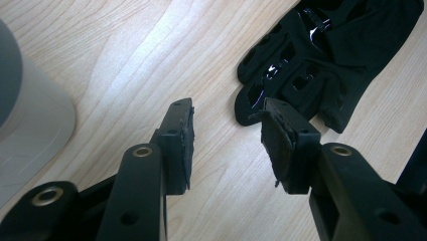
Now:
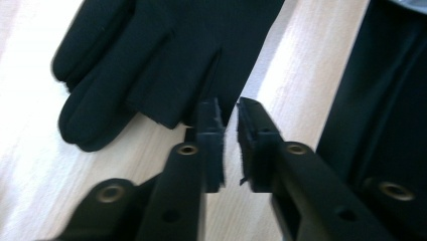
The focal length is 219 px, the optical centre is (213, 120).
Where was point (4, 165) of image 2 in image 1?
hidden
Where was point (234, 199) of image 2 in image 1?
hidden
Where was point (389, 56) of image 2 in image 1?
out of view
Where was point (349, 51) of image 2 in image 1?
out of view
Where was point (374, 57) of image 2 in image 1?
out of view
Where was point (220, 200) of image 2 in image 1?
hidden
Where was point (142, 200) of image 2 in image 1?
on the gripper
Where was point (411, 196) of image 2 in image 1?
on the gripper
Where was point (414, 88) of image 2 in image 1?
out of view
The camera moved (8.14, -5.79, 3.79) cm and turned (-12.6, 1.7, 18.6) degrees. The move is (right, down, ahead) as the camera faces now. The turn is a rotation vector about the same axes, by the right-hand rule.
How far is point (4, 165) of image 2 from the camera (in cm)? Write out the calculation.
Match in image 1: hidden, so can't triangulate
Depth ≈ 12.4 cm
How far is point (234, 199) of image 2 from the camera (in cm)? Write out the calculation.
Match in image 1: hidden, so can't triangulate
Depth ≈ 14.6 cm
